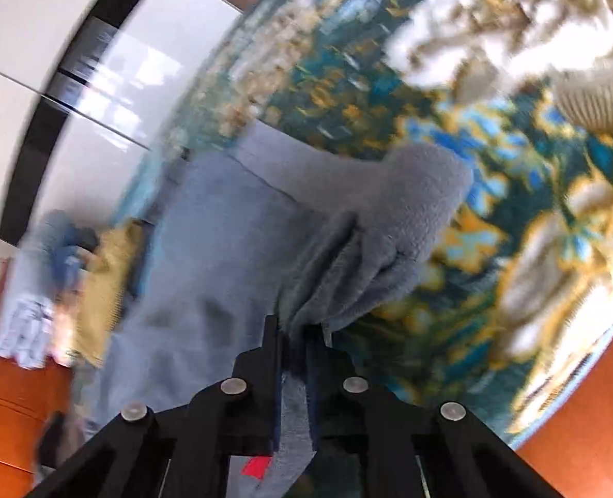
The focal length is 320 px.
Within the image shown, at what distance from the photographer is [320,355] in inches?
3.85

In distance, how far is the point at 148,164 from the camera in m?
1.229

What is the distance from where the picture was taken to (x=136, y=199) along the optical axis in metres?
1.099

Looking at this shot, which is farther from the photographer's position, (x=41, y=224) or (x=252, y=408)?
(x=41, y=224)

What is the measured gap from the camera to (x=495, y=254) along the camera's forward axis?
119 mm

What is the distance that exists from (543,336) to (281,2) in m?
0.910

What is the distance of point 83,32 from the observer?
3.821ft

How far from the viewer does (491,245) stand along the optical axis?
12.2 centimetres

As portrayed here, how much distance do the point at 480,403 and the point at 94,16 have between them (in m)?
2.158

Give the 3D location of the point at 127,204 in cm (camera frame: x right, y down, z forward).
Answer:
(-81.7, -20.1, 128.0)

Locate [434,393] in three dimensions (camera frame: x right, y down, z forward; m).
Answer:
(0.056, 0.062, 0.119)

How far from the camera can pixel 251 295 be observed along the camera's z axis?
0.197 m

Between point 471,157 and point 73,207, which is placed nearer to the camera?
point 471,157

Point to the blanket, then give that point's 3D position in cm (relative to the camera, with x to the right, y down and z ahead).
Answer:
[548,146], at (11.4, -4.6, 11.0)

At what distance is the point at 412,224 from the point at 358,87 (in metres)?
0.167

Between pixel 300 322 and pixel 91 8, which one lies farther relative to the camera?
pixel 91 8

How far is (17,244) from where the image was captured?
4.994ft

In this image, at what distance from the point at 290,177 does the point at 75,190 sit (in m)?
2.008

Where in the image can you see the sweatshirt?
(196, 276)
